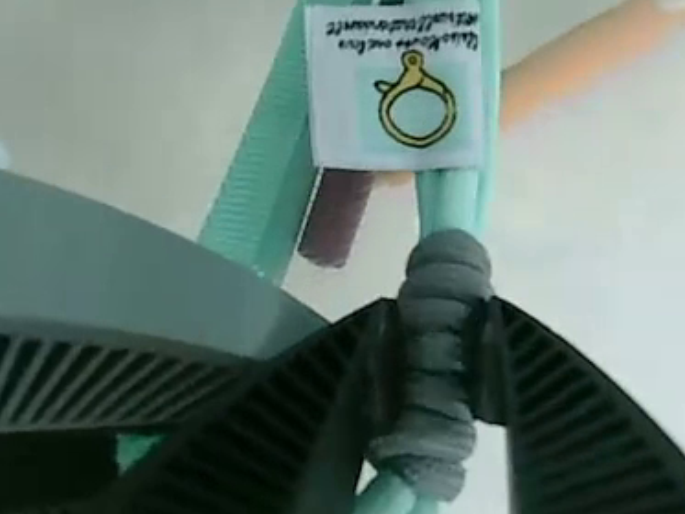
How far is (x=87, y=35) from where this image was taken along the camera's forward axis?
0.210 metres

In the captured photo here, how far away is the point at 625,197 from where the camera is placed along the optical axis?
217 millimetres

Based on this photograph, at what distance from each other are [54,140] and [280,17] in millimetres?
68

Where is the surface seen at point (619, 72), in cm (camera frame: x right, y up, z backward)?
(7.0, 4.7, -20.1)

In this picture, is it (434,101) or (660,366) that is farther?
(660,366)

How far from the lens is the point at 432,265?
131 mm

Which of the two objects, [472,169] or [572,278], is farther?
[572,278]

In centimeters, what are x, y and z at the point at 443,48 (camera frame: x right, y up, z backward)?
(1.6, 3.4, -13.0)

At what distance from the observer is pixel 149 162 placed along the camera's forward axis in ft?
0.735

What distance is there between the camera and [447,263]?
0.131 meters

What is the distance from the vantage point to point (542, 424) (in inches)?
3.95

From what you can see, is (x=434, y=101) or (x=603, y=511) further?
(x=434, y=101)

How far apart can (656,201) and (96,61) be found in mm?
150

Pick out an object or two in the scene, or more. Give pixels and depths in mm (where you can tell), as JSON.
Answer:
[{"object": "dark maroon pen", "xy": [336, 215]}, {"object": "white label", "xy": [393, 83], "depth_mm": 135}]

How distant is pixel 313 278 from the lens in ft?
0.778

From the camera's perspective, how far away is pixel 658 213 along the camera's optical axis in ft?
0.717
